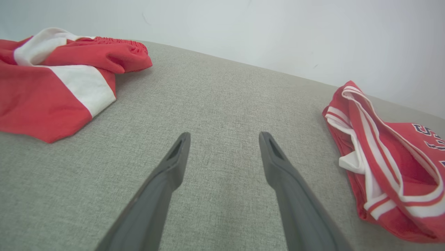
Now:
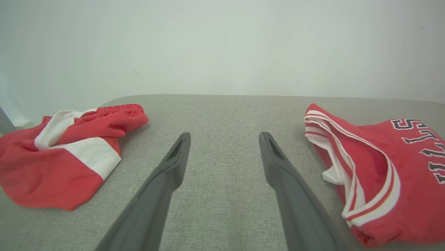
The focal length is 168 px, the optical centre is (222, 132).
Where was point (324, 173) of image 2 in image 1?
[341, 158]
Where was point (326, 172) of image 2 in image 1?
[344, 157]
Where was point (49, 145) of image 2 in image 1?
[32, 63]
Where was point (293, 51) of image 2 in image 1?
[321, 31]
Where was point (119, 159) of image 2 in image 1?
[114, 98]
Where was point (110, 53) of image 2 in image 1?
out of view
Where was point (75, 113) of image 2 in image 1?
[69, 34]
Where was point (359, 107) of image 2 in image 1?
[376, 105]
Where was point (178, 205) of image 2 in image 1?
hidden
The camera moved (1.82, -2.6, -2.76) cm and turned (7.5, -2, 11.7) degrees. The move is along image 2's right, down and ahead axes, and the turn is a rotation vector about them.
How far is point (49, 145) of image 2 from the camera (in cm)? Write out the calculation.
In image 1: (32, 63)
Lens distortion: too large to triangulate
Depth by eye ≈ 19.8 cm
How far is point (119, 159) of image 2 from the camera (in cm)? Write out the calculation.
In image 1: (114, 98)
Lens distortion: small
Without the rotation = (114, 98) rotated by (-7.5, 2, -11.7) degrees = (121, 142)
Shift in y = 142 - 159 = -17 px
Pixels from centre = 142 - 132 = 10 px
Depth = (focal length * move down - pixels from centre * move ahead) / shift = (168 * (-2.6) - 10 * (-2.76)) / (-17) = (-436.8 - (-27.6)) / (-17) = -409.2 / (-17) = 24.1 cm
